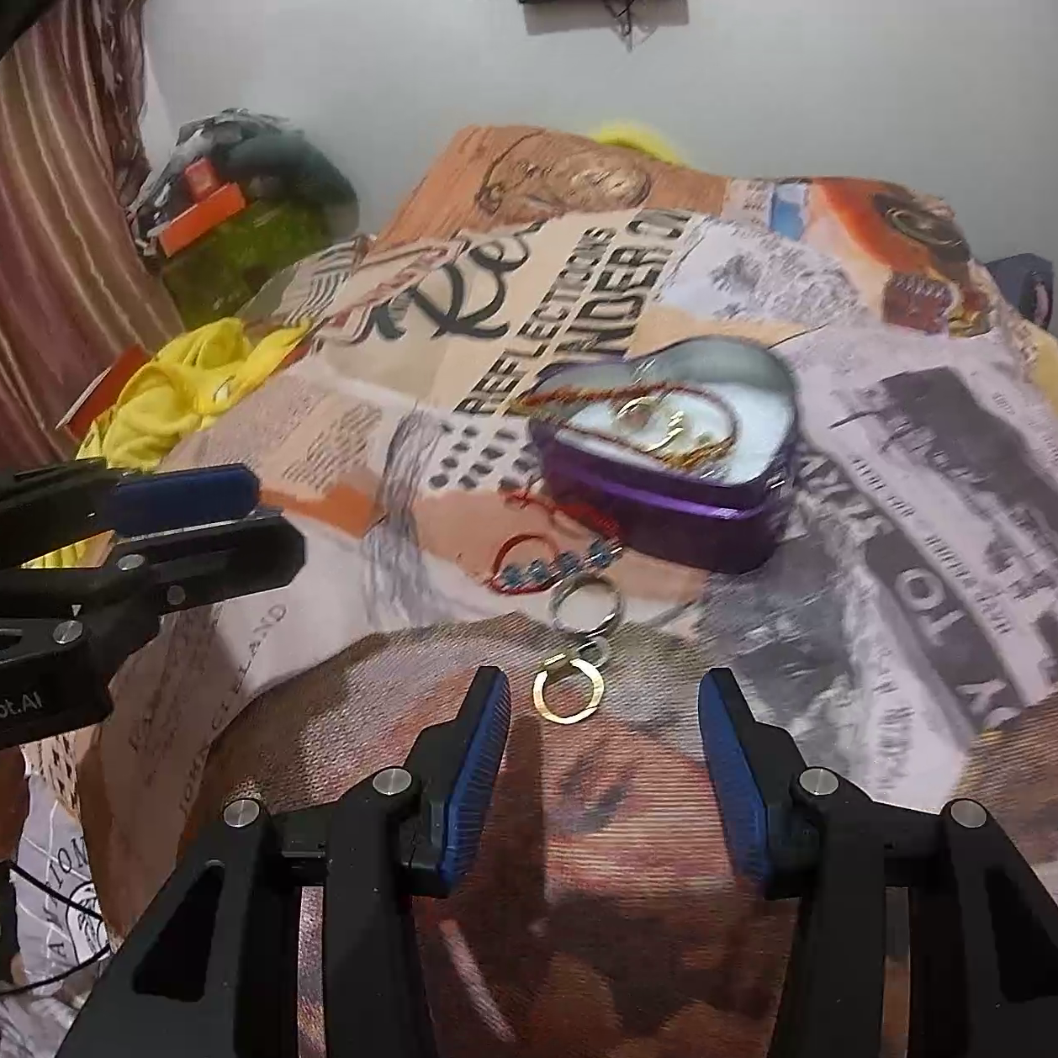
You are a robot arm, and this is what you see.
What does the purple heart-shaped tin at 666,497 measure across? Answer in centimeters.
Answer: roughly 8.6 centimeters
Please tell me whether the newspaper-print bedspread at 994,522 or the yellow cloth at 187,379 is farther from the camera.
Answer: the yellow cloth
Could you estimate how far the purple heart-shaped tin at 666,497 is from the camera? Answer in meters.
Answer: roughly 0.148 meters
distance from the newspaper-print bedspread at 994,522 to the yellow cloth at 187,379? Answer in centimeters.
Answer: roughly 73.4 centimeters
